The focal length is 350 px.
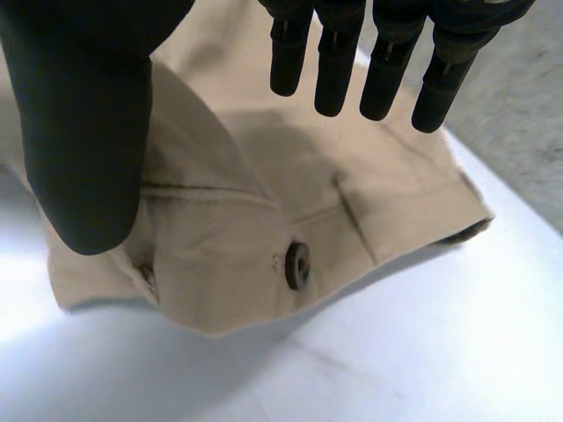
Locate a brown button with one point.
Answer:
(297, 265)

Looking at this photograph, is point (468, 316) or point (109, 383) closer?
point (109, 383)

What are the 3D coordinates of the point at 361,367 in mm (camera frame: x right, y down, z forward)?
(45, 87, 188)

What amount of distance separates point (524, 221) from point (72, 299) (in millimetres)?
525

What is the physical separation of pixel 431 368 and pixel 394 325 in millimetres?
33

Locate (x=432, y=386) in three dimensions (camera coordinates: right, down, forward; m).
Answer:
(0.091, 0.105, 0.202)

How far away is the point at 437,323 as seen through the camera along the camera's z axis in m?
0.235

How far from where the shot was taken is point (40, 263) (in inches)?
5.69

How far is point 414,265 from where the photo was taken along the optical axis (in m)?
0.264

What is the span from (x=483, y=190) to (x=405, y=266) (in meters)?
0.289

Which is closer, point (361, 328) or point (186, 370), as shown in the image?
point (186, 370)

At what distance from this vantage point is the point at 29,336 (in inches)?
5.07

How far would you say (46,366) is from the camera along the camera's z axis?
0.127 m

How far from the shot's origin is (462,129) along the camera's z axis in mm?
565

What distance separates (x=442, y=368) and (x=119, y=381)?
18.5 centimetres

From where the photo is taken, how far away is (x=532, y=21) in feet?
1.570

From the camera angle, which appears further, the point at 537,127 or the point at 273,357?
the point at 537,127

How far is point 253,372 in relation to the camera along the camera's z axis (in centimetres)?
15.8
